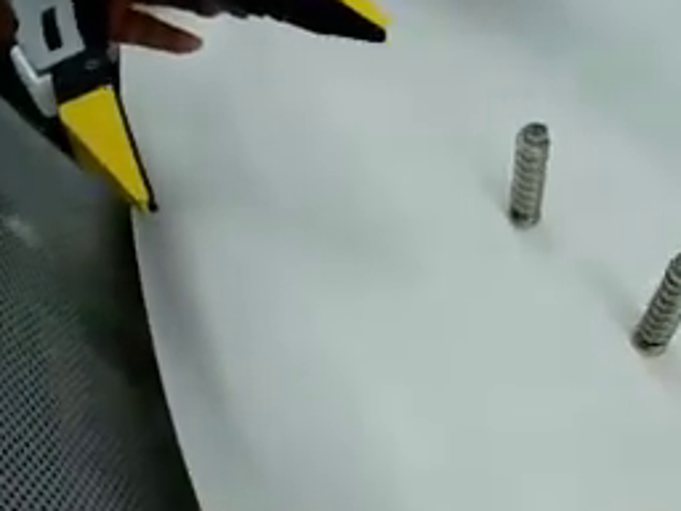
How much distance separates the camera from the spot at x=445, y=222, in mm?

About 285 mm.

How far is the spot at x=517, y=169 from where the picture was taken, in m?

It's 0.256 m away.

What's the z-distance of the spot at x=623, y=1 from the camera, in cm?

I'd say 42.9 cm.

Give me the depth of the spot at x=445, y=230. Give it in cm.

Roughly 28.1 cm.

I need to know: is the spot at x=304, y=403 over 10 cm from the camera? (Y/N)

Y

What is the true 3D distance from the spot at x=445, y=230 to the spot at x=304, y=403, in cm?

Best guess: 11.2 cm.

